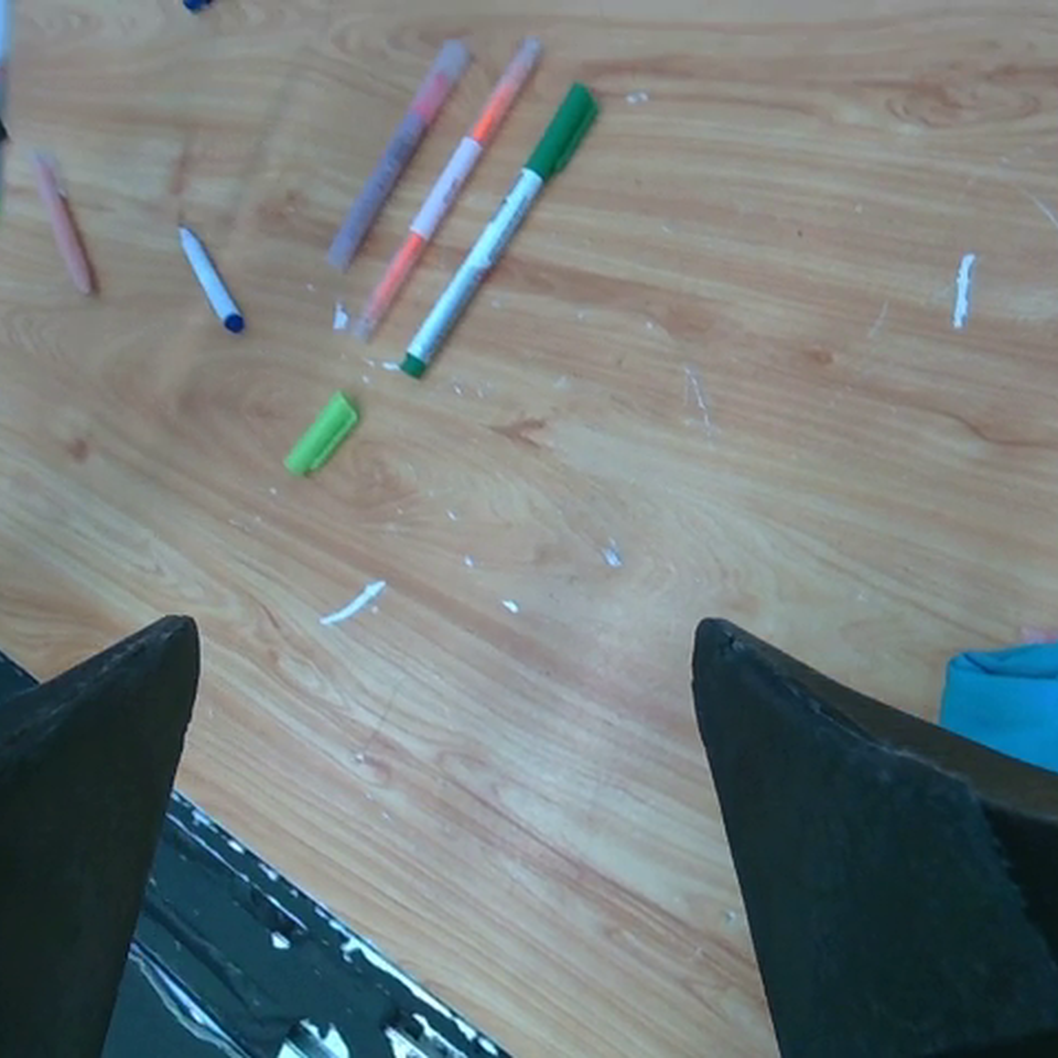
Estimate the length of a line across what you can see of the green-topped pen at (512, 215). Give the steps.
Real size ≈ 14.0 cm
Opposite edges: (411, 376), (590, 93)
Size in pixels = √((590 - 411)² + (376 - 93)²) = 335 px
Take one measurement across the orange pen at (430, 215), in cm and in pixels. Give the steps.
Real size ≈ 15.4 cm
Opposite edges: (359, 334), (535, 41)
Size in pixels = √((535 - 359)² + (334 - 41)²) = 342 px
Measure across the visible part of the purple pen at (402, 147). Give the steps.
Real size ≈ 12.2 cm
Opposite edges: (335, 267), (462, 43)
Size in pixels = √((462 - 335)² + (267 - 43)²) = 257 px
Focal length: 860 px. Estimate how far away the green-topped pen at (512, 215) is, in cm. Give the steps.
Distance from the camera = focal length · real size / size in pixels = 860 · 14.0 / 335 = 35.9 cm
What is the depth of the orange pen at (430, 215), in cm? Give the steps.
Distance from the camera = focal length · real size / size in pixels = 860 · 15.4 / 342 = 38.7 cm
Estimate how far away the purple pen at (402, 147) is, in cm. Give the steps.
Distance from the camera = focal length · real size / size in pixels = 860 · 12.2 / 257 = 40.8 cm
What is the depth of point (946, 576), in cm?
26.2
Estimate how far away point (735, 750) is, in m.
0.126
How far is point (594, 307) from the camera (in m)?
0.341
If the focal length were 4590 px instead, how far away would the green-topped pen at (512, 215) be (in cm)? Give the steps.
Distance from the camera = focal length · real size / size in pixels = 4590 · 14.0 / 335 = 191.8 cm
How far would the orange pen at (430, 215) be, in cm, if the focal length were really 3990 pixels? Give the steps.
Distance from the camera = focal length · real size / size in pixels = 3990 · 15.4 / 342 = 179.7 cm
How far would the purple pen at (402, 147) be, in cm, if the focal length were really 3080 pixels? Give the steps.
Distance from the camera = focal length · real size / size in pixels = 3080 · 12.2 / 257 = 146.2 cm
